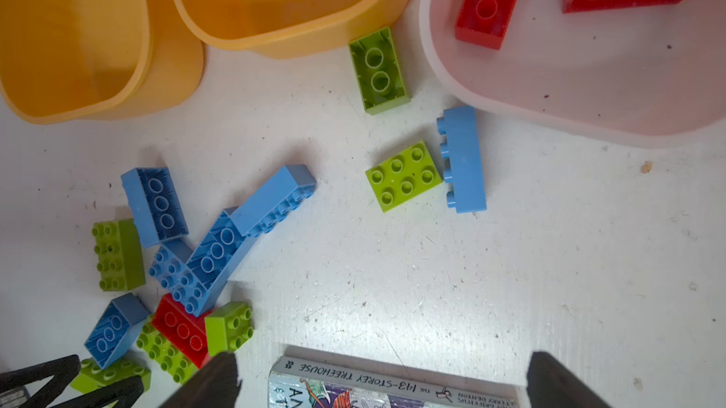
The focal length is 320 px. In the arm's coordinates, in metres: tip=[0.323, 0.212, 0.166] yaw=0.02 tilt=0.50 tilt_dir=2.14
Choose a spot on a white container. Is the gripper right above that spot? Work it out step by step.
White container: pixel (579, 96)
Spot straight below the gripper: (431, 250)
Error right in the image ~ 0.098 m
Error up in the image ~ 0.103 m
Image right, in the arm's axes = (cos(yaw), sin(yaw)) = (cos(0.02), sin(0.02)) = (1.000, 0.020)
Image up, in the arm's axes = (-sin(yaw), cos(yaw)) = (-0.020, 1.000)
Move = error right * image right + error up * image up = 0.098 * (1.000, 0.020) + 0.103 * (-0.020, 1.000) = (0.096, 0.105) m
New position = tip + move = (0.323, 0.212) + (0.096, 0.105) = (0.419, 0.317) m
Distance to move = sqrt(0.096**2 + 0.105**2) = 0.142 m
Lined up (within 0.02 m)? 0.142 >= 0.02, so no
